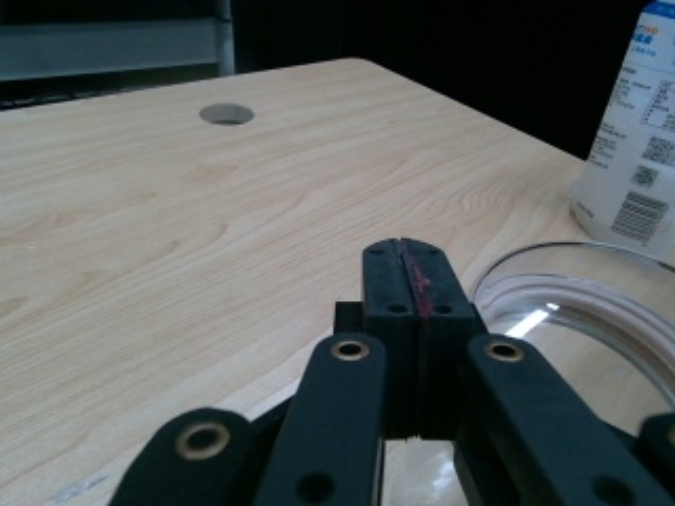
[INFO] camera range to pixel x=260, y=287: 26 centimetres
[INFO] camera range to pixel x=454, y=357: 8 centimetres
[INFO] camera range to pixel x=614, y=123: 30 centimetres
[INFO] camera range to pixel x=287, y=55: 189 centimetres
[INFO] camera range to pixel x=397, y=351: 8 centimetres
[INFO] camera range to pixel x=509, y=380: 6 centimetres
